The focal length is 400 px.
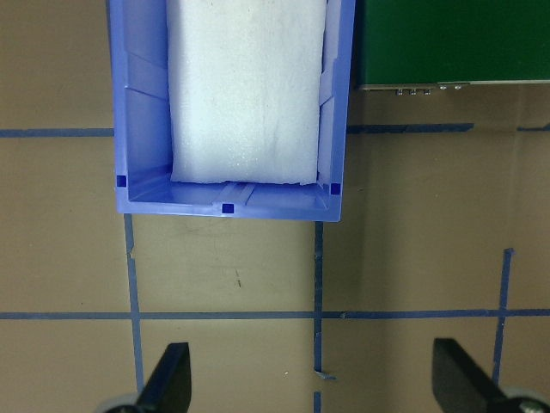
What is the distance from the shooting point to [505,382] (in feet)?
1.775

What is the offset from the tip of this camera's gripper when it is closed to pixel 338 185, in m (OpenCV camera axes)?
(0.041, -0.077, 0.193)

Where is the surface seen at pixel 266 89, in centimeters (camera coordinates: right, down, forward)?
(-1.3, -12.7, 43.7)

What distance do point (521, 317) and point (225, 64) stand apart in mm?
491

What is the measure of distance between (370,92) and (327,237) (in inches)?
7.26

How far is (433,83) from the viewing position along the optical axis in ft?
1.316

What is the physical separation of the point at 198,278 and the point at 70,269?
6.61 inches

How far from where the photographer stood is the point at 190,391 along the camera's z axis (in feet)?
0.488

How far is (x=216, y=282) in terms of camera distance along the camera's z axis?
517 millimetres

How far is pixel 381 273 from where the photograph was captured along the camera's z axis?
0.513m

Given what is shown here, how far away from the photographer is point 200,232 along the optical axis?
1.657 feet

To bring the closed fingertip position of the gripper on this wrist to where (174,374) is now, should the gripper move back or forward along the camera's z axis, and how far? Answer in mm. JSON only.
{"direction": "back", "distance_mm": 35}

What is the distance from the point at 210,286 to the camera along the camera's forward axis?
0.519 meters

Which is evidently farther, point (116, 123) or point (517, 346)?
point (517, 346)

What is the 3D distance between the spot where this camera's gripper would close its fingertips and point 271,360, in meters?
0.406

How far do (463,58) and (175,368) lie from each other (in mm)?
398

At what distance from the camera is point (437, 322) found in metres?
0.525

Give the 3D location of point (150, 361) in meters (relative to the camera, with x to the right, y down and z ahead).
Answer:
(-0.174, 0.212, 0.539)

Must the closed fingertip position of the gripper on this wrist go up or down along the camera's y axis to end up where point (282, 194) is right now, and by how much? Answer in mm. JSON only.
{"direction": "up", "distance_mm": 70}

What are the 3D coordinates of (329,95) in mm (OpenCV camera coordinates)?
(48, -105, 377)

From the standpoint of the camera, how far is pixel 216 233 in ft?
1.658

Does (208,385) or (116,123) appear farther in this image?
(208,385)

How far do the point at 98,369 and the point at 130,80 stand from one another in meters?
0.402

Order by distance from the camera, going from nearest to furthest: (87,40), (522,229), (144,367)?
1. (87,40)
2. (522,229)
3. (144,367)

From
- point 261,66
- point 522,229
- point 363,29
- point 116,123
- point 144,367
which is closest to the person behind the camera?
point 116,123

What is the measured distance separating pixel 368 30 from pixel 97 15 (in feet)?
1.015

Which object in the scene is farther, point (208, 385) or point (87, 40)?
point (208, 385)
